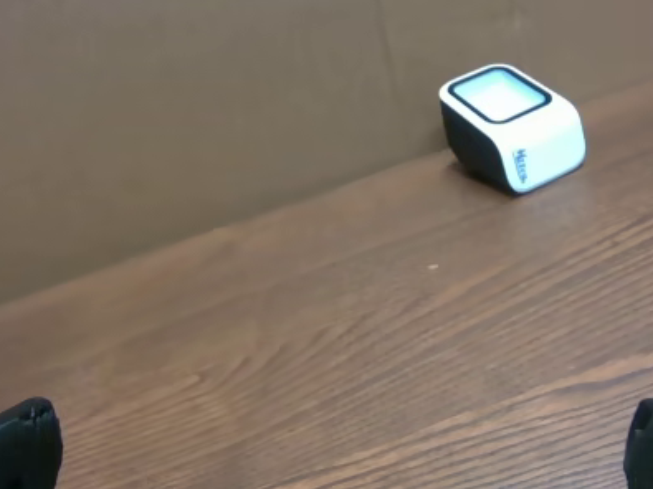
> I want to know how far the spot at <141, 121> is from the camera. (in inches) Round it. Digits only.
23
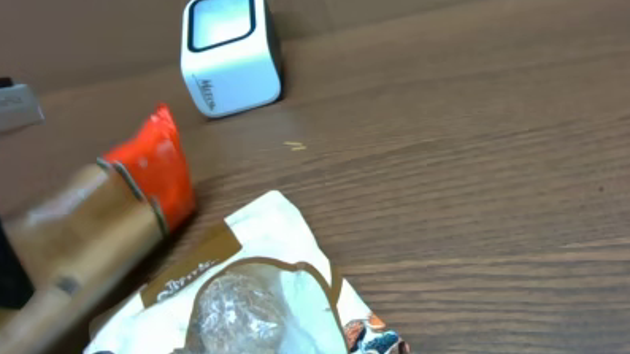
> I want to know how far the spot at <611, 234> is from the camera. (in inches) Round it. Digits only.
11
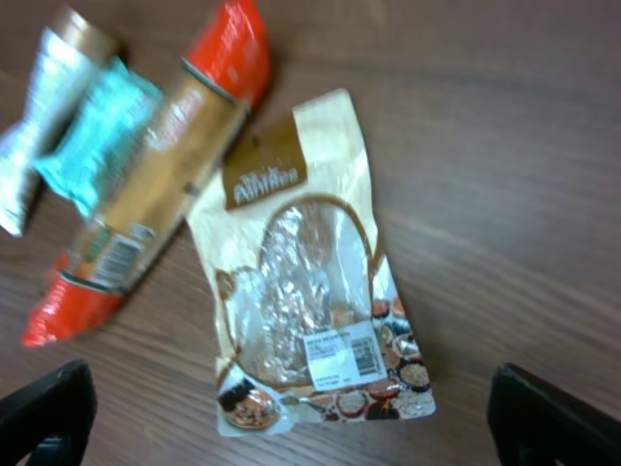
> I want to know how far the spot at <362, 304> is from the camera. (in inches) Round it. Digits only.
12
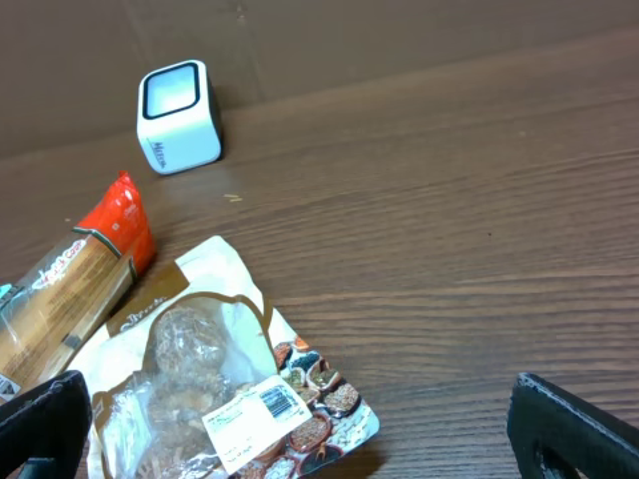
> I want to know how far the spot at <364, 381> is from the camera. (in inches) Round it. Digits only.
10
